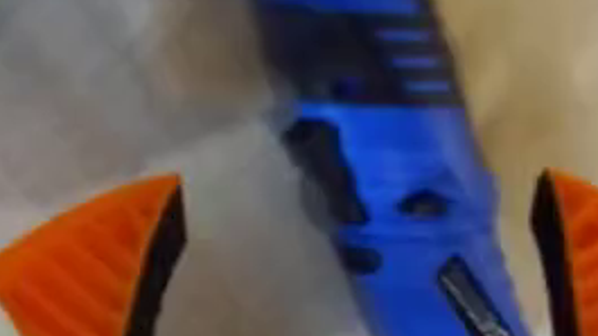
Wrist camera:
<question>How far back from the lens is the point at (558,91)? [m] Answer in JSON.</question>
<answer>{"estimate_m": 0.297}</answer>
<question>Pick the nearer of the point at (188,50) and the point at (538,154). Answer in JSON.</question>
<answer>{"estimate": "point at (188,50)"}</answer>
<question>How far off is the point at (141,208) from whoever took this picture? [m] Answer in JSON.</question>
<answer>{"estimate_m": 0.191}</answer>
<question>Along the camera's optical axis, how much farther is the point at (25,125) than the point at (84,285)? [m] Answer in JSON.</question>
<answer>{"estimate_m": 0.035}</answer>
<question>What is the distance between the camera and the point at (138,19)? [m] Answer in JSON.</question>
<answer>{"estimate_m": 0.213}</answer>
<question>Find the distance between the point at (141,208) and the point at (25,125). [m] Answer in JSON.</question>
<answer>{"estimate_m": 0.042}</answer>
